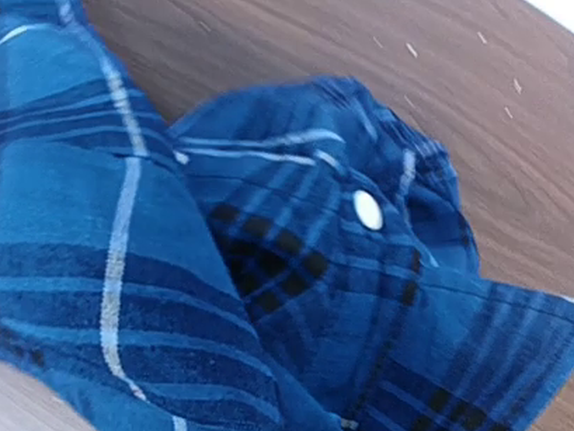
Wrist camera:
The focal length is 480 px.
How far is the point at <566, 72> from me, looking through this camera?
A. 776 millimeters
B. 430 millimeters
B. 430 millimeters
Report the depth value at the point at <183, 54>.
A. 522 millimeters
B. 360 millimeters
B. 360 millimeters
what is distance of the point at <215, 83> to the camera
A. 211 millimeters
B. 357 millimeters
B. 357 millimeters
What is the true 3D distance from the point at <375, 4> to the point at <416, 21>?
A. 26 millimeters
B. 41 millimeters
B. 41 millimeters
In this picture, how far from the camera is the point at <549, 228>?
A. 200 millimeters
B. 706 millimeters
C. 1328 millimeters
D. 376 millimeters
D. 376 millimeters
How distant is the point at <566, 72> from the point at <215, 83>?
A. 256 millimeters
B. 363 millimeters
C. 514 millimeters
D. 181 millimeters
B. 363 millimeters
